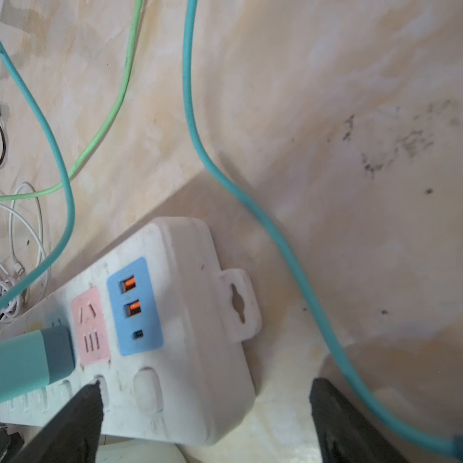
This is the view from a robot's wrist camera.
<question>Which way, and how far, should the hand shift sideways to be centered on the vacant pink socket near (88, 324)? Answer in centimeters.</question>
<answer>5.8 to the left</answer>
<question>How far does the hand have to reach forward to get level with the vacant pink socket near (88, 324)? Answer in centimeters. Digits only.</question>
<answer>4.9</answer>
